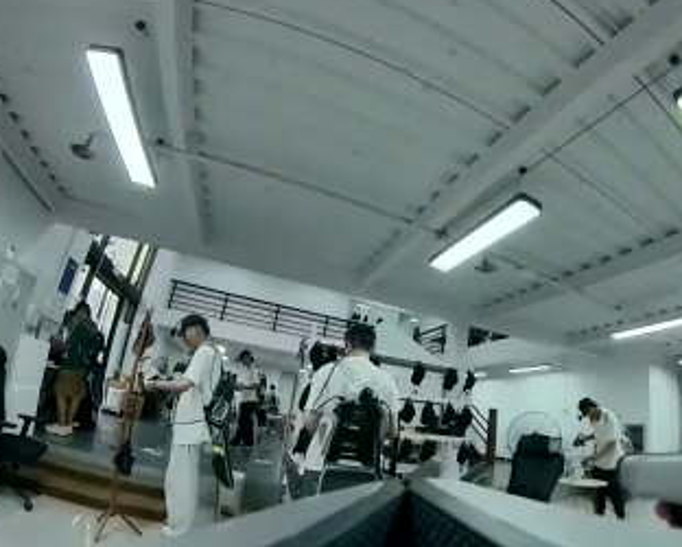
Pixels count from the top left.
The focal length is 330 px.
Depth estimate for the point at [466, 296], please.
12.9 feet.
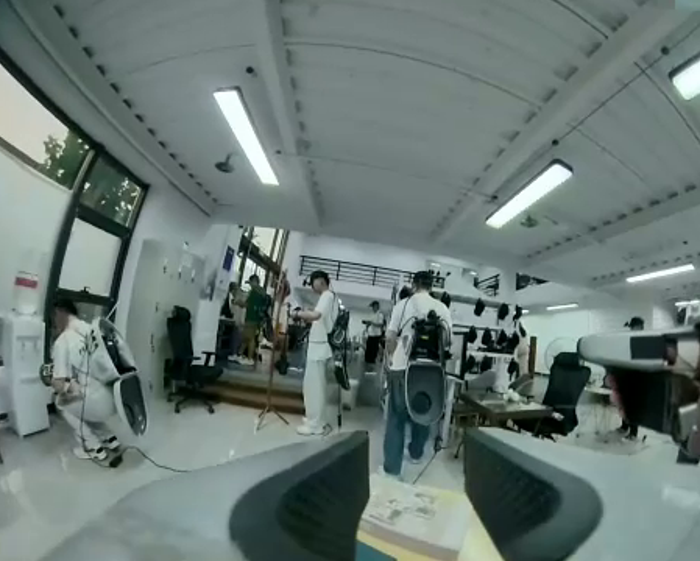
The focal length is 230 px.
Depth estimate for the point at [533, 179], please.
4.7 feet.
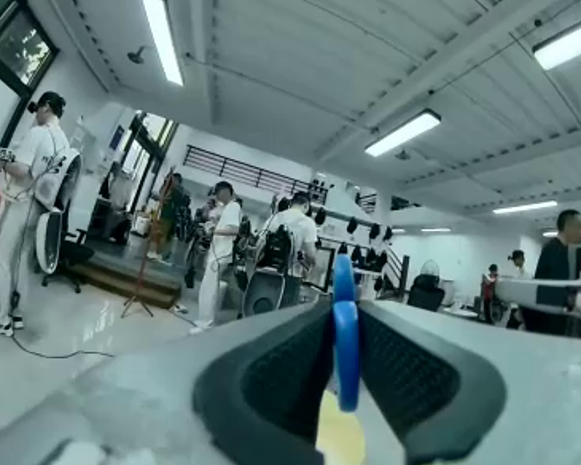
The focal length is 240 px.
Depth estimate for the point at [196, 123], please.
11.1 feet.
